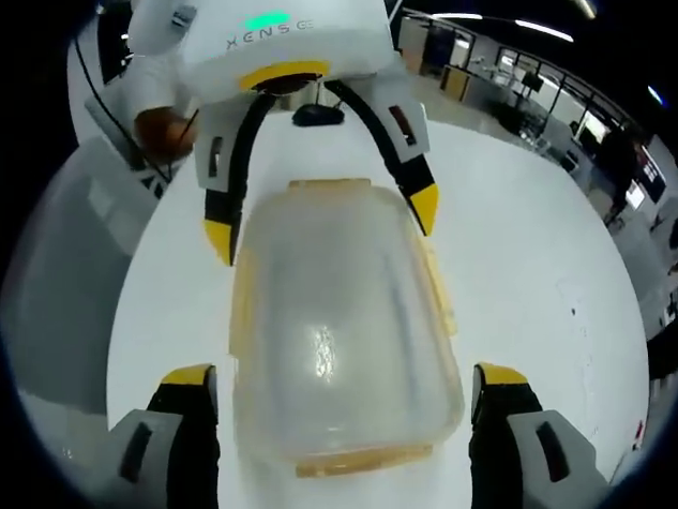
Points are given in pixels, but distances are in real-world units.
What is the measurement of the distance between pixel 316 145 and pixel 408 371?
33.4cm

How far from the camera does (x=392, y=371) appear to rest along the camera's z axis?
15.0 centimetres

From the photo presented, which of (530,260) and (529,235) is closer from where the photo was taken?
(530,260)

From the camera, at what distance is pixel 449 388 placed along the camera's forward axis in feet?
0.469

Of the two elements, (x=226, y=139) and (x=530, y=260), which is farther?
(x=530, y=260)

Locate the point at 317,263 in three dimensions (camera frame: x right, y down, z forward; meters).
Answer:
(-0.018, 0.007, 0.193)

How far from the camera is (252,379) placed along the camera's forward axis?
0.463ft

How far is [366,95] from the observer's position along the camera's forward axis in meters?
0.092

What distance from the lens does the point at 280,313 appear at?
0.554 ft

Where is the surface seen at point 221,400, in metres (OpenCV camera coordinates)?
(-0.093, 0.113, 0.133)

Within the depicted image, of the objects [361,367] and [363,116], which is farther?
[361,367]

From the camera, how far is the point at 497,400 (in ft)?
0.192

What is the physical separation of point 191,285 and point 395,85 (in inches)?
9.03

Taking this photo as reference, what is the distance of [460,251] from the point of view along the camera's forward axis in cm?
22.7

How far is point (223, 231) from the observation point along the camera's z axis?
5.50 inches

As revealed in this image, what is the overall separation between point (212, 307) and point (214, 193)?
4.23 inches

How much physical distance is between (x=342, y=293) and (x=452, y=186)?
0.240 m
